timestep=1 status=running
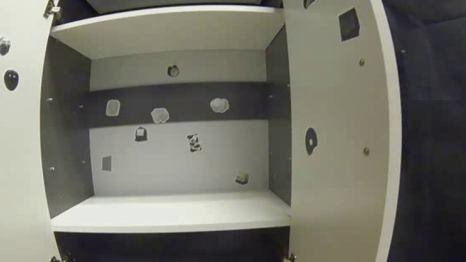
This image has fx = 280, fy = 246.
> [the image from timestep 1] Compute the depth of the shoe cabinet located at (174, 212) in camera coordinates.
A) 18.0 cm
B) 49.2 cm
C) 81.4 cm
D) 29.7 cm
B
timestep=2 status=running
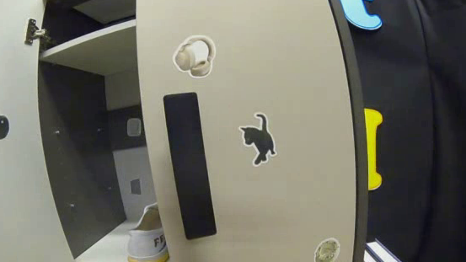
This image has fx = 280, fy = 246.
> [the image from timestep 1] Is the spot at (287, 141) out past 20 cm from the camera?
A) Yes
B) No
A
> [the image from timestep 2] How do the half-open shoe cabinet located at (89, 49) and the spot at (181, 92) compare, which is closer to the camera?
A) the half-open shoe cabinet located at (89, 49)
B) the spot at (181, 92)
B
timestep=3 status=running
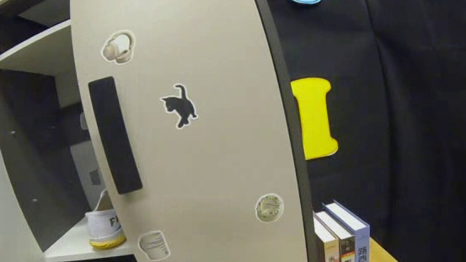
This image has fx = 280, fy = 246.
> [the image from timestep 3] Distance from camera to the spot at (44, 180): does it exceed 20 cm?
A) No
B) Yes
B
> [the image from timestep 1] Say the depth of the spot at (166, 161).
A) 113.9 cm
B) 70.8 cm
B
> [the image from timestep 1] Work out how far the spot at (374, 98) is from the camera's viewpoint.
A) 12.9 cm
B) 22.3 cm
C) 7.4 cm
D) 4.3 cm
B
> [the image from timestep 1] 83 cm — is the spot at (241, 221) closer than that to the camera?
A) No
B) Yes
B
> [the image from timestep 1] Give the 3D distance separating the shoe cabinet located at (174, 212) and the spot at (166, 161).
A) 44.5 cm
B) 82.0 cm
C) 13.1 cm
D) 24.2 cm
D
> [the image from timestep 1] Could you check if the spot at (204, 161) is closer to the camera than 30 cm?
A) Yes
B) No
B
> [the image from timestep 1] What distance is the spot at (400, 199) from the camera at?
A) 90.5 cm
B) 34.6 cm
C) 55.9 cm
A
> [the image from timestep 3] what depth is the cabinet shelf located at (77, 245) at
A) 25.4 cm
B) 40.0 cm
B
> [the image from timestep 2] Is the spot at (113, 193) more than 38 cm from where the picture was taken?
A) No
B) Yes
B
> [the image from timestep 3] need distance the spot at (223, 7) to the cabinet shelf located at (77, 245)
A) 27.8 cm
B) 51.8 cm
B
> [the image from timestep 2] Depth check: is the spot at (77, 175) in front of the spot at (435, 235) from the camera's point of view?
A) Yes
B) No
A
